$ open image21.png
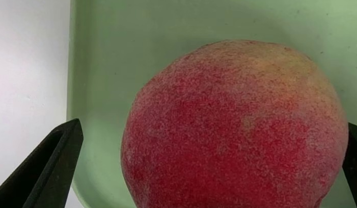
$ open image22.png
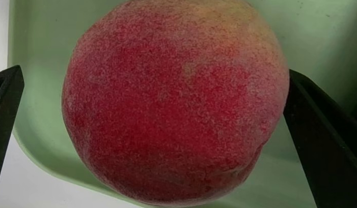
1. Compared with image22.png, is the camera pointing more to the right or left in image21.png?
left
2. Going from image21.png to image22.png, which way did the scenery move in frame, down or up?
up
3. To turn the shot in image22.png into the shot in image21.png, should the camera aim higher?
yes
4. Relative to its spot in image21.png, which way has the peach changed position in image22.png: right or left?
left
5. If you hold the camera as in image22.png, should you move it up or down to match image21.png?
up
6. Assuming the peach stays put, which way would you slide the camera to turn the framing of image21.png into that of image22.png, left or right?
right
